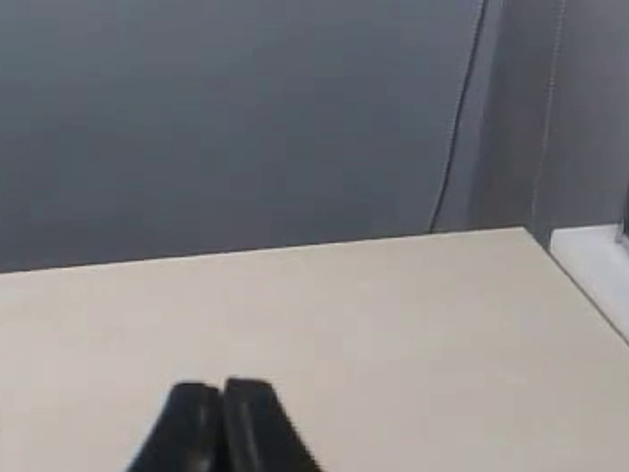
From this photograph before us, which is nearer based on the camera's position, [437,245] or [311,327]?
[311,327]

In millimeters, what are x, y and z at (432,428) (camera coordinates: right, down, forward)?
(74, 122, 574)

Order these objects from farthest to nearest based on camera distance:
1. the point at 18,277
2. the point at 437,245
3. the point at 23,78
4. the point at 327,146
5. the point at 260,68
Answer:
1. the point at 327,146
2. the point at 260,68
3. the point at 23,78
4. the point at 437,245
5. the point at 18,277

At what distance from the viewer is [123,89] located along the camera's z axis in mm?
867

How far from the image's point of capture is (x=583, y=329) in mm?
669

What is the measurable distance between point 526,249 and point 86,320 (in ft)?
1.211

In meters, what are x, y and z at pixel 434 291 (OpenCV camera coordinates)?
(0.093, 0.044, 0.701)

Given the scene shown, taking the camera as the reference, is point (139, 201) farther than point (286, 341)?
Yes

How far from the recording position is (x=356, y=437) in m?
0.563

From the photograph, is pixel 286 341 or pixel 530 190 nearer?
pixel 286 341

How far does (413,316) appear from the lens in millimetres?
671

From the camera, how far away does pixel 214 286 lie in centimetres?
69.3

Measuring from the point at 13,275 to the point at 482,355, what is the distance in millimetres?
370

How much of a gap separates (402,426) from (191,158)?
46.1 cm

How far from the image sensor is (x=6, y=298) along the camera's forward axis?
0.667 metres

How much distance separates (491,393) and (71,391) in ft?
0.923

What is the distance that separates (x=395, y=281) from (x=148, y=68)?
34.3 centimetres

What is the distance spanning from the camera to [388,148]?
102.3cm

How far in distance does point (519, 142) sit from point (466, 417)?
516mm

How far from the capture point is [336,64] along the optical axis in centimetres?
93.4

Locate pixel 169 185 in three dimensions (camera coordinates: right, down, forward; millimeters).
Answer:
(-159, -56, 950)

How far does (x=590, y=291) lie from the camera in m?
0.702

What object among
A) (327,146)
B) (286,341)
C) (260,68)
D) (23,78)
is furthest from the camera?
(327,146)
